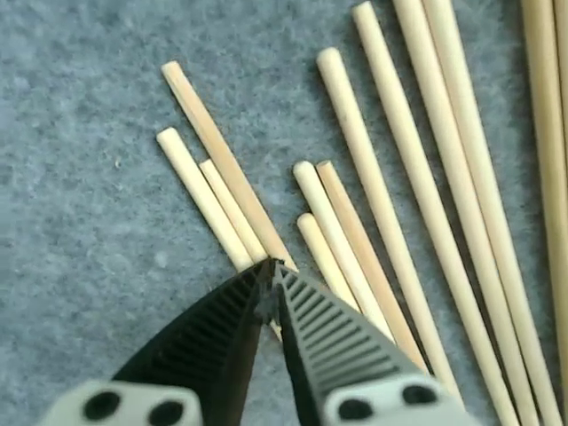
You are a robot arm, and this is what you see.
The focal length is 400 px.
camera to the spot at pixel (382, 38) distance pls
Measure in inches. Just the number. 4.2
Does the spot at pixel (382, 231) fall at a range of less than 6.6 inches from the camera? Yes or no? Yes.
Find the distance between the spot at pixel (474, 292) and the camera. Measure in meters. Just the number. 0.143
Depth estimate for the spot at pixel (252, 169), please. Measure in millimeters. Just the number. 122
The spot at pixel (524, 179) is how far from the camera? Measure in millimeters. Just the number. 127
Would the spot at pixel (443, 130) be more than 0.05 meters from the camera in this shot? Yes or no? Yes.
